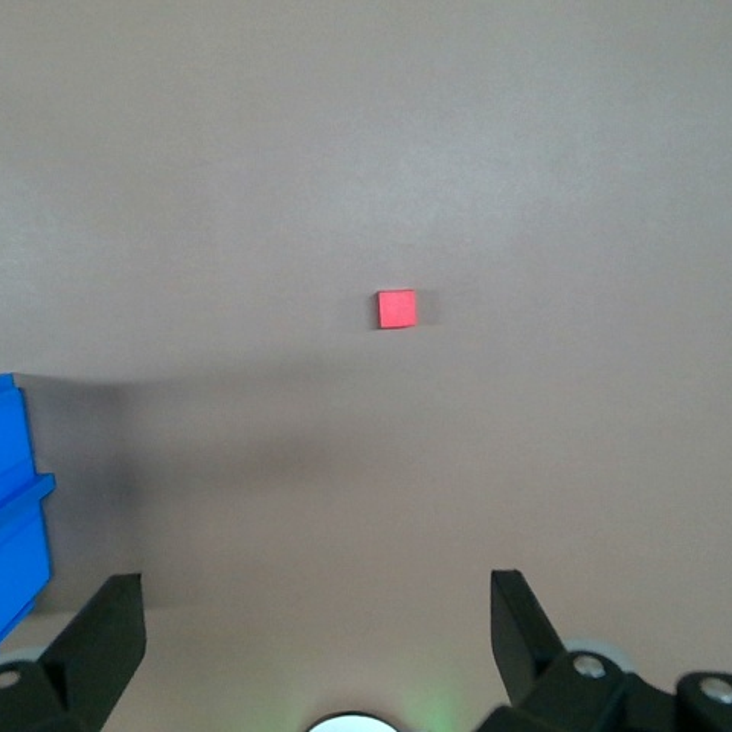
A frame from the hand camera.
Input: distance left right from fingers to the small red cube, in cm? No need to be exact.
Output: It comes to 5 centimetres right.
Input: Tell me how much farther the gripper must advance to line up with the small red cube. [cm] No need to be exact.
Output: Close to 43 centimetres.
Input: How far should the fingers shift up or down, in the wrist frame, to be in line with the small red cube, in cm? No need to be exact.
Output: Target offset 7 centimetres up.
